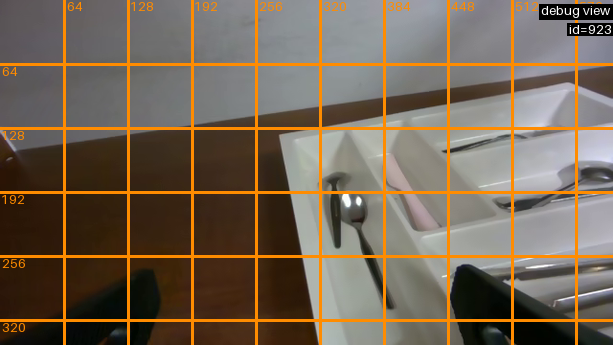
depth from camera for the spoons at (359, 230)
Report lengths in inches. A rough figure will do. 13 inches.
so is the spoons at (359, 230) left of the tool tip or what No.
